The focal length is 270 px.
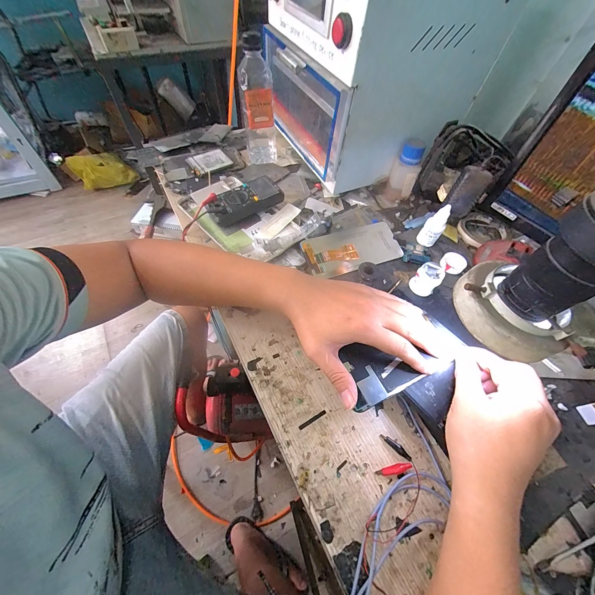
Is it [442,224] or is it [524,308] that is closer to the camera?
[524,308]

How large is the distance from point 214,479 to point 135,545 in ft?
1.728

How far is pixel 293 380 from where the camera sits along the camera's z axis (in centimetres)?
33.4

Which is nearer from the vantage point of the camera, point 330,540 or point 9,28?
point 330,540

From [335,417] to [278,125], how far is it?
21.21 inches

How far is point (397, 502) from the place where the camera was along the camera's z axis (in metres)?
0.274

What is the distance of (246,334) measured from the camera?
36.3 cm

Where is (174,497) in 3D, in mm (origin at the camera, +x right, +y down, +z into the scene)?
(-390, 632, 842)

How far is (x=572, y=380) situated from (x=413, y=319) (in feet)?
0.729

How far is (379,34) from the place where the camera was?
1.047 ft

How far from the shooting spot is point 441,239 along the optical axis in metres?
0.452

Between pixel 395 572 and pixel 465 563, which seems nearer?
pixel 465 563

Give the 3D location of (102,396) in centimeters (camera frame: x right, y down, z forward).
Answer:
(-35.2, 17.9, 48.1)

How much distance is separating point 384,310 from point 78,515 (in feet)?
1.184

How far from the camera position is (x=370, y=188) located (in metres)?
0.530

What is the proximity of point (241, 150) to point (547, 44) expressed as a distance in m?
0.565

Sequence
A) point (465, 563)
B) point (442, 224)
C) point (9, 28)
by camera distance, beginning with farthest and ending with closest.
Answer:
point (9, 28) > point (442, 224) > point (465, 563)

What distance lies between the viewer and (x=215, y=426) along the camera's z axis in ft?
2.449

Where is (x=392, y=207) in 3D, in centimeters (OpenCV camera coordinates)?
(18.6, -17.7, 52.1)

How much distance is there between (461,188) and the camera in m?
0.390

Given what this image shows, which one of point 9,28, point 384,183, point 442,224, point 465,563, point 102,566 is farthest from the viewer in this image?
point 9,28

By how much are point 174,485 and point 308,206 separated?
95.2 cm

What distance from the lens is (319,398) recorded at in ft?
1.062
